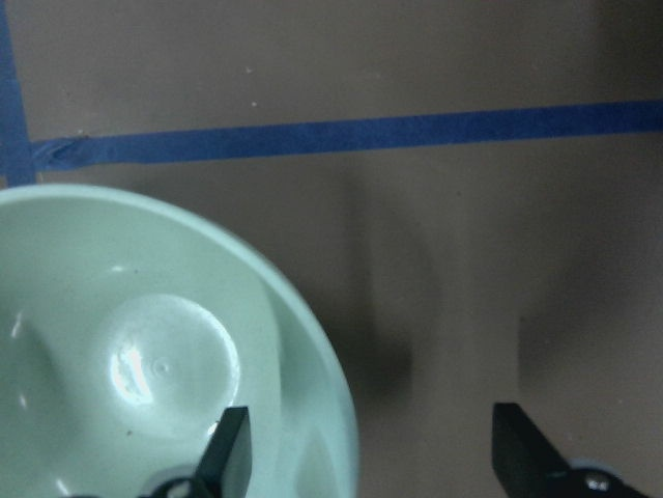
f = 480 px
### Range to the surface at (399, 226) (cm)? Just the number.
16.2

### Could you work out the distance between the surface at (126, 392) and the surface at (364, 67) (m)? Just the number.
0.138

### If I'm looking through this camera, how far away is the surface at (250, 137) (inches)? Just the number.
6.2

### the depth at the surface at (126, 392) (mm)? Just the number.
169

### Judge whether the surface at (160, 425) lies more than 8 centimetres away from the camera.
Yes.

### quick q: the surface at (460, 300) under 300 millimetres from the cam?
Yes.

